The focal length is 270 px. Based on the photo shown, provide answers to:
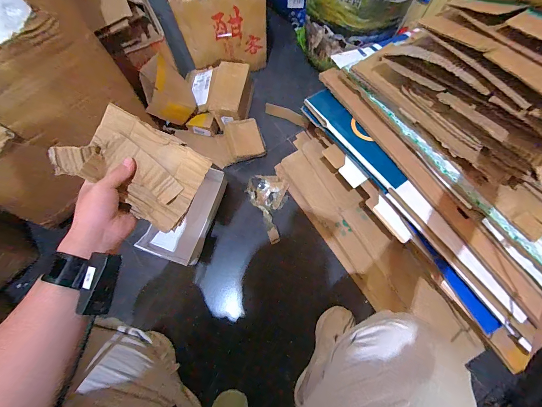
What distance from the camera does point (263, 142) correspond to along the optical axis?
89.1 cm

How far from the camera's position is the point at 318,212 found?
0.835 meters

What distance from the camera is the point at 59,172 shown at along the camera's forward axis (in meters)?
0.388

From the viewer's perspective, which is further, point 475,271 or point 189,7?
point 189,7

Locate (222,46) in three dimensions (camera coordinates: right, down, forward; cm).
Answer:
(-16.8, -53.7, 91.6)

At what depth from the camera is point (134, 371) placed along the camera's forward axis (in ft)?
1.255

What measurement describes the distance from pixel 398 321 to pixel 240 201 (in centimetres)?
59.4

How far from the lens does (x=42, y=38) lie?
639 mm

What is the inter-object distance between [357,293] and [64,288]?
0.695m

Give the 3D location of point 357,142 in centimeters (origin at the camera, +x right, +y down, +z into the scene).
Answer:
(23.2, -16.5, 71.8)

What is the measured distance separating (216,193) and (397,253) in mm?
531

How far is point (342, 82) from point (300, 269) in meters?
0.555

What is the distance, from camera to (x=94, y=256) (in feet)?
1.065

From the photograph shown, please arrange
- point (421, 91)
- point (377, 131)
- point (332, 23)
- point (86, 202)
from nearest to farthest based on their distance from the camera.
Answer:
point (86, 202) < point (421, 91) < point (377, 131) < point (332, 23)

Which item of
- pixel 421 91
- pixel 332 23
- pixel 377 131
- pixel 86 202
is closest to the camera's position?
pixel 86 202

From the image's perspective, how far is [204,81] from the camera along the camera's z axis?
94.7 cm

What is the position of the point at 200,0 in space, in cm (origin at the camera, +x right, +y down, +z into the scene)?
(-20.6, -58.9, 77.8)

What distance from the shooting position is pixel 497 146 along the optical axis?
1.673 ft

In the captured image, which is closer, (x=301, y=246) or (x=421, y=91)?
(x=421, y=91)

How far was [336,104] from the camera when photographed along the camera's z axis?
73.1 cm

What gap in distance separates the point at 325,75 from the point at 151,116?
55.1 centimetres

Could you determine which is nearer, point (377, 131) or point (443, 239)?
point (443, 239)

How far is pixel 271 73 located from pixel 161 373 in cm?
108.6
